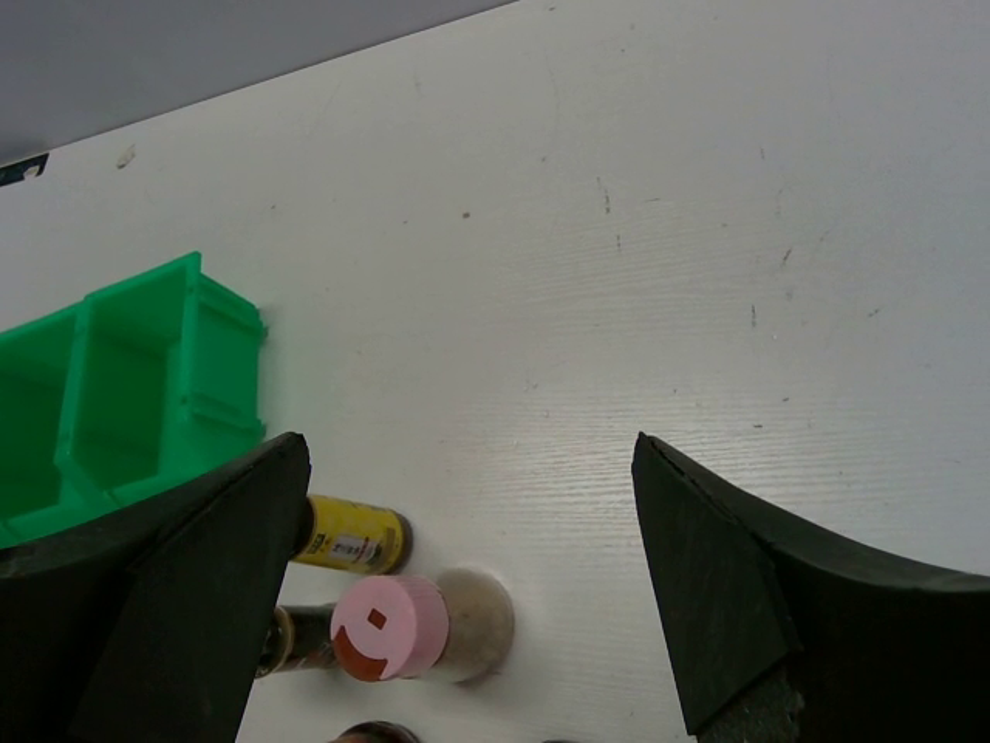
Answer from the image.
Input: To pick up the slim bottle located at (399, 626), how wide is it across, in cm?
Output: 4.6 centimeters.
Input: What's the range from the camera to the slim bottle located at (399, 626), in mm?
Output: 274 millimeters.
